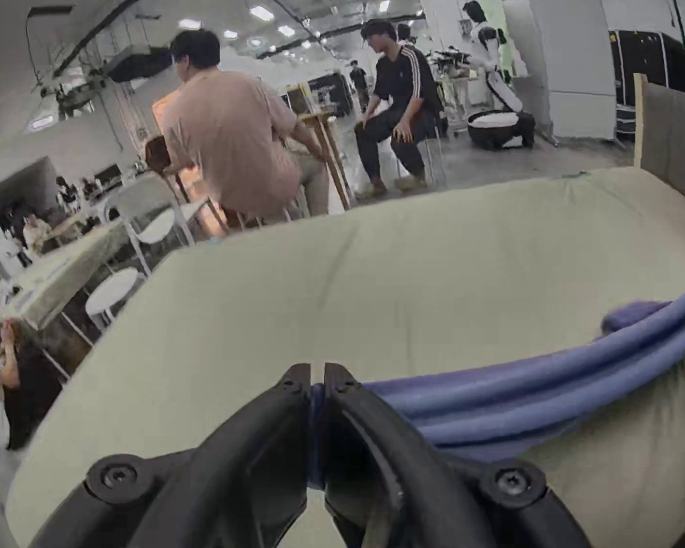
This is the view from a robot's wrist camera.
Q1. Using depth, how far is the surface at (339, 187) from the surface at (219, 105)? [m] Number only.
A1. 0.990

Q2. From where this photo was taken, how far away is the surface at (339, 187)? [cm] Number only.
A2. 177.8

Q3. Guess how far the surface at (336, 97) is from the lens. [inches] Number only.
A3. 251.7

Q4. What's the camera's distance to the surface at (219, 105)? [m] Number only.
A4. 0.932

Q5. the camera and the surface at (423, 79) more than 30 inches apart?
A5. yes

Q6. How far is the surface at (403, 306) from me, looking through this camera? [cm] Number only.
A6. 47.6

